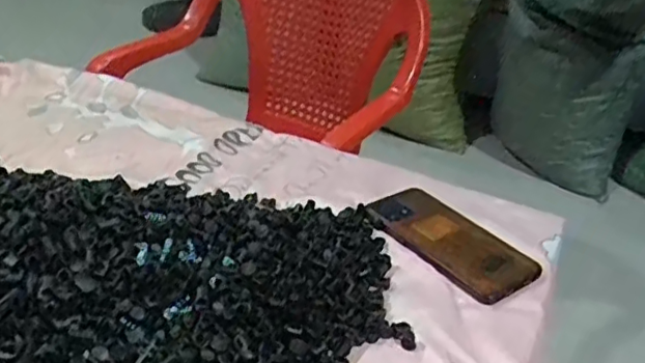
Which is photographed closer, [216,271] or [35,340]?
[35,340]

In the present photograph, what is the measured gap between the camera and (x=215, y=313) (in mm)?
461

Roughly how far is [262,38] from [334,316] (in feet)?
2.230

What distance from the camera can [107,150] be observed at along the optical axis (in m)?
0.693

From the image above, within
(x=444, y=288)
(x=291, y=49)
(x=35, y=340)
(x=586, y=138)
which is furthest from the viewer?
(x=586, y=138)

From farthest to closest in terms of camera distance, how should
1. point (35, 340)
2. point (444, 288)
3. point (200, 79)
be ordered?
point (200, 79)
point (444, 288)
point (35, 340)

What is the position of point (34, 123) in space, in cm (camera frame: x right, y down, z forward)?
(-34.1, -6.8, 74.7)

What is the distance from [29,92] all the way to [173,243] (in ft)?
1.433

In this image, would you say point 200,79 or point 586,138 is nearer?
point 586,138

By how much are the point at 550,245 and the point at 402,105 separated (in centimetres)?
33.1

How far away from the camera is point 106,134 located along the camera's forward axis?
2.414 feet

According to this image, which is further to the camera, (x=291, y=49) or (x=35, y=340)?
(x=291, y=49)

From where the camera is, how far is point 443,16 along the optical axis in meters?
1.857

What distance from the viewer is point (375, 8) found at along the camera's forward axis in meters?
0.948

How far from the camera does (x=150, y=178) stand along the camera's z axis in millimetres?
656

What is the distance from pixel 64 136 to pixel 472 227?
0.465 meters

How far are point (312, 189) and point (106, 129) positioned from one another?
0.892ft

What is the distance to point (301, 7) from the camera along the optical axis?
1067mm

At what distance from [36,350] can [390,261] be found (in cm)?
28.4

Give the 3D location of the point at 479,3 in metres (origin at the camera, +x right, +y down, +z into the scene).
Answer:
(0.371, -0.420, 1.491)

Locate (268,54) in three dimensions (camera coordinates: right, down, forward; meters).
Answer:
(-0.091, -0.213, 1.059)

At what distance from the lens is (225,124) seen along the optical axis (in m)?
0.767

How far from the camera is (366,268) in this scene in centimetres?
52.5
